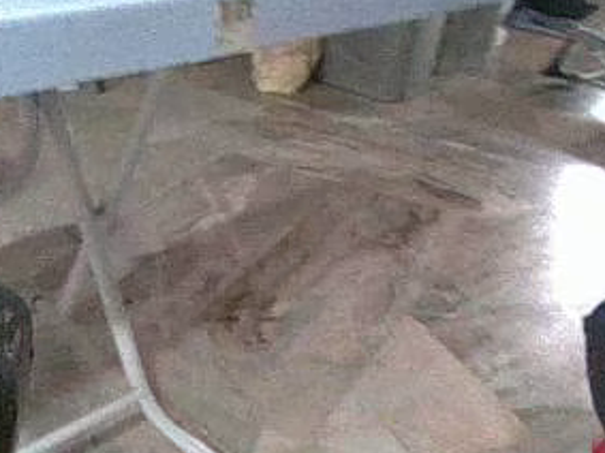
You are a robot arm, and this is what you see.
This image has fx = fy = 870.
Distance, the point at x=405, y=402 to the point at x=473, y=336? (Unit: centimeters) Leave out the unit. 22.4
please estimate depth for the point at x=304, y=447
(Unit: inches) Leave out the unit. 47.2
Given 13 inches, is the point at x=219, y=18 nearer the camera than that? nope
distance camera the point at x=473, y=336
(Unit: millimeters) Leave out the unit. 1465
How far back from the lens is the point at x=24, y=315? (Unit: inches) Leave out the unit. 3.7
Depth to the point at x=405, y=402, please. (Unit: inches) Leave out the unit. 51.3
